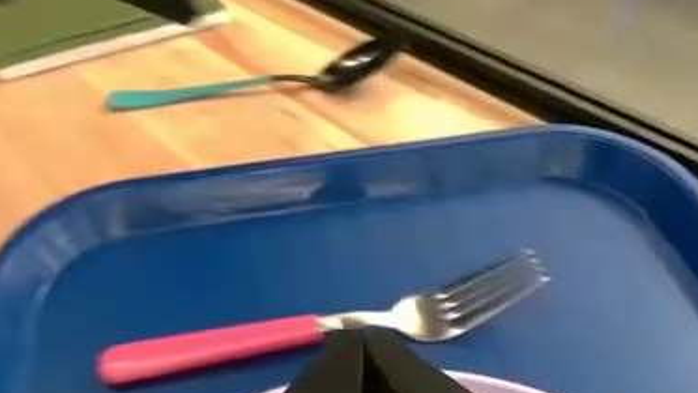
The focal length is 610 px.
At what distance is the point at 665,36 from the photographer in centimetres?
219.5

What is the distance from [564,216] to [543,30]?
205.6 cm

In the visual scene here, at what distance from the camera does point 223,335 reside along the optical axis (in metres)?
0.256

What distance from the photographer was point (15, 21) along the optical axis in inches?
18.46

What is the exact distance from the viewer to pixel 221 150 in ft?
1.215

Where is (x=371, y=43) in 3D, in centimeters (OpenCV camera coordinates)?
(1.5, -10.5, 43.5)

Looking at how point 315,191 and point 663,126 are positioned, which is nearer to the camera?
point 315,191

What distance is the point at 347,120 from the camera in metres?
0.391

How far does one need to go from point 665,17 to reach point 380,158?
2329 millimetres

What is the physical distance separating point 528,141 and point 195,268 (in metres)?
0.191

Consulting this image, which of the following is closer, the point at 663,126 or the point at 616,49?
the point at 663,126

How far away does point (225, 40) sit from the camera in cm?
46.5

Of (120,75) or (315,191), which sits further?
(120,75)

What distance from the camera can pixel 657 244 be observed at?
0.317m

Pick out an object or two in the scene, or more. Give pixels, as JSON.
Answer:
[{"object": "pink-handled fork", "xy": [315, 339]}]

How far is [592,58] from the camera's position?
208.9 cm

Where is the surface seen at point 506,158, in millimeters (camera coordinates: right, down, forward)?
(86, -20, 345)

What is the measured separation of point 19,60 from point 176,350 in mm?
292
